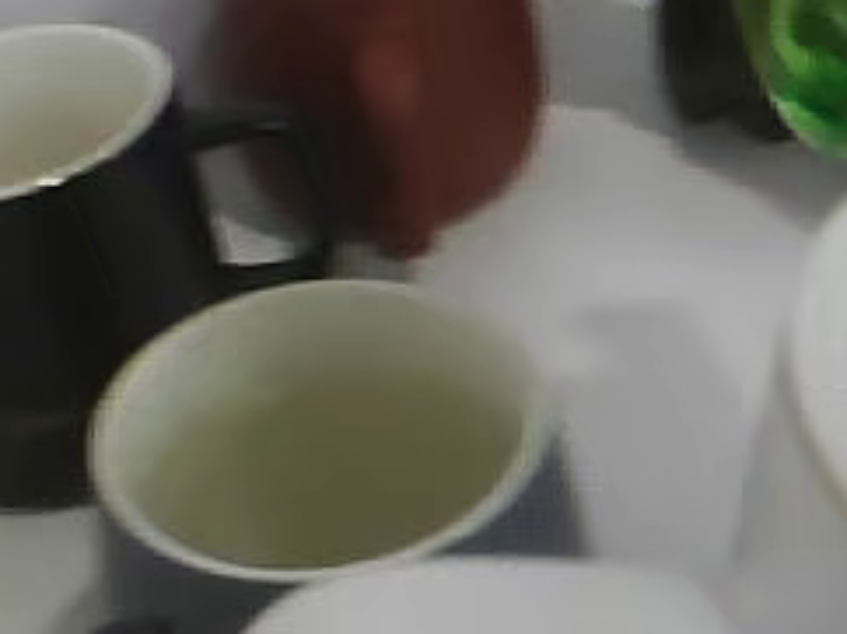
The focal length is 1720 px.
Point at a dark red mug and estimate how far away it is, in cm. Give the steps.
Position in the image: (386, 36)
Opposite edges: (219, 79), (537, 26)
Apparent size = √((537 - 219)² + (79 - 26)²) = 322 px
Physical size ≈ 8.9 cm
Depth = focal length · physical size / apparent size = 1720 · 8.9 / 322 = 47.5 cm
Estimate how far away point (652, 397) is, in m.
0.412
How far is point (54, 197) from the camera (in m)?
0.375
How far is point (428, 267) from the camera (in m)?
0.472
